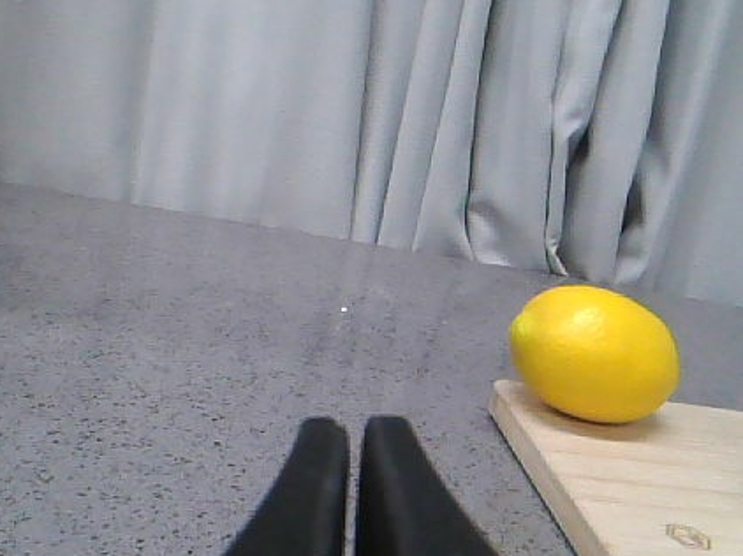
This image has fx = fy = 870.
The width of the lemon is 3.2 inches.
